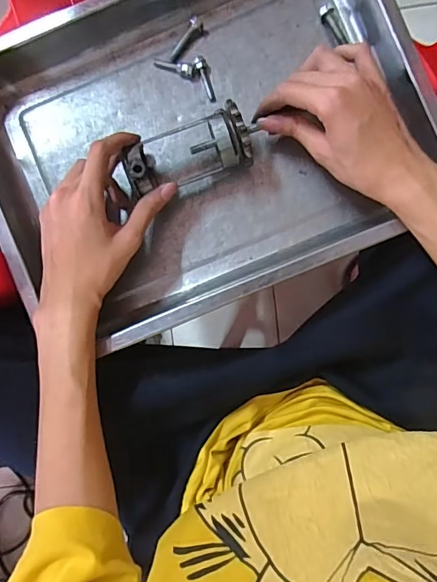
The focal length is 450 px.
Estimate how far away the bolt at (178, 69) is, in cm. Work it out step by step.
Edge pixels: (154, 66), (195, 69)
Real size ~ 3.9 cm
Size in pixels = sqrt((195 - 154)**2 + (69 - 66)**2) = 41 px
Distance = focal length * real size / size in pixels = 450 * 3.9 / 41 = 42.8 cm
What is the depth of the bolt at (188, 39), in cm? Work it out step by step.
Edge pixels: (198, 17), (173, 63)
Real size ~ 4.9 cm
Size in pixels = sqrt((198 - 173)**2 + (63 - 17)**2) = 52 px
Distance = focal length * real size / size in pixels = 450 * 4.9 / 52 = 42.4 cm
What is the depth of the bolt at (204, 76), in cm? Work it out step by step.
Edge pixels: (196, 57), (215, 101)
Real size ~ 4.5 cm
Size in pixels = sqrt((215 - 196)**2 + (101 - 57)**2) = 48 px
Distance = focal length * real size / size in pixels = 450 * 4.5 / 48 = 42.2 cm
